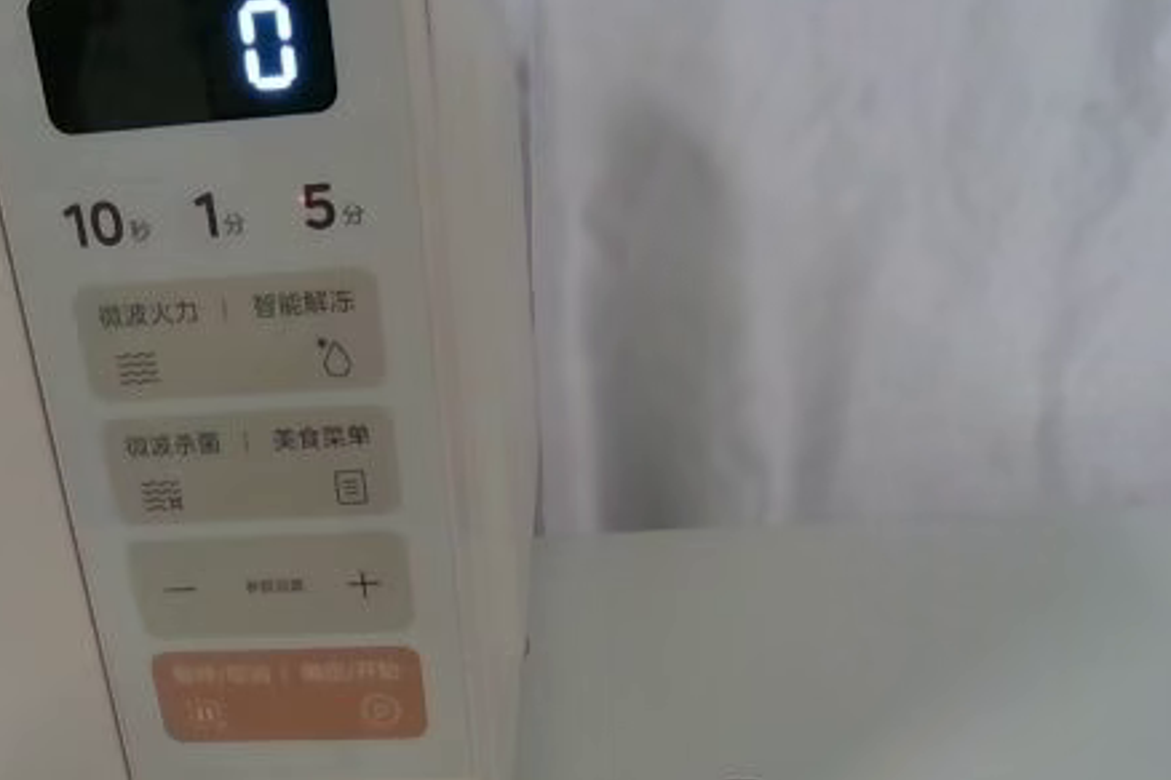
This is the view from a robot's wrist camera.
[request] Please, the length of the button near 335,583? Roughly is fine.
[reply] 57 mm
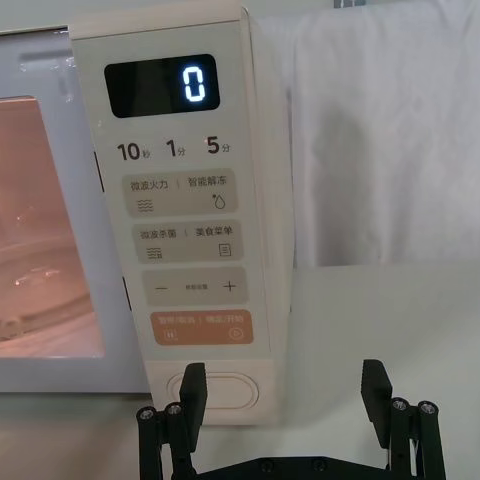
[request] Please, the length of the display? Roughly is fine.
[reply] 52 mm
